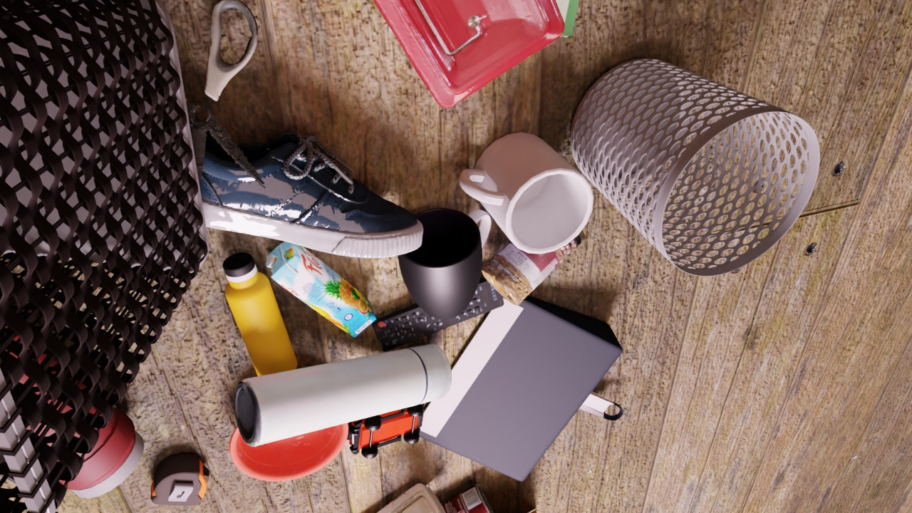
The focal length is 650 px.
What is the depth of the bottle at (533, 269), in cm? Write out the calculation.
Opposite edges: (510, 302), (580, 235)
True span parallel to the image plane ≈ 10.5 cm
Span in the image = √((580 − 510)² + (302 − 235)²) = 97 px
Distance from the camera = focal length × true span / span in the image = 650 × 10.5 / 97 = 70.4 cm
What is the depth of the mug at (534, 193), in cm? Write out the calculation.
Opposite edges: (485, 148), (575, 238)
True span parallel to the image plane ≈ 12.5 cm
Span in the image = √((575 − 485)² + (238 − 148)²) = 127 px
Distance from the camera = focal length × true span / span in the image = 650 × 12.5 / 127 = 64.0 cm
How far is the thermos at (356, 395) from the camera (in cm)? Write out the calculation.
Opposite edges: (235, 417), (450, 364)
True span parallel to the image plane ≈ 23.5 cm
Span in the image = √((450 − 235)² + (417 − 364)²) = 221 px
Distance from the camera = focal length × true span / span in the image = 650 × 23.5 / 221 = 69.1 cm
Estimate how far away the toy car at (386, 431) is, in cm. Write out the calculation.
Opposite edges: (349, 442), (421, 424)
True span parallel to the image plane ≈ 9.0 cm
Span in the image = √((421 − 349)² + (442 − 424)²) = 74 px
Distance from the camera = focal length × true span / span in the image = 650 × 9.0 / 74 = 79.1 cm
